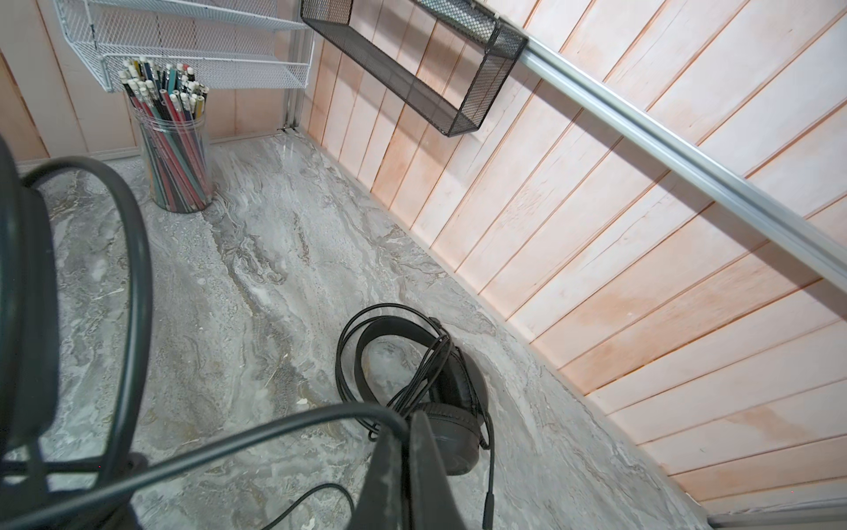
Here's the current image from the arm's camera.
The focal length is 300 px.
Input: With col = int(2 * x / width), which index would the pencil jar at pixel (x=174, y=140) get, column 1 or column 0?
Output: column 0
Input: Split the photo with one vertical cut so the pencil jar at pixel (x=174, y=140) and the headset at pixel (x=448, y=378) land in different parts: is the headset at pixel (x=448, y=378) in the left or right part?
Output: right
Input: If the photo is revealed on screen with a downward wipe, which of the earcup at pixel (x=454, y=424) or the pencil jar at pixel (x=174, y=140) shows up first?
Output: the pencil jar
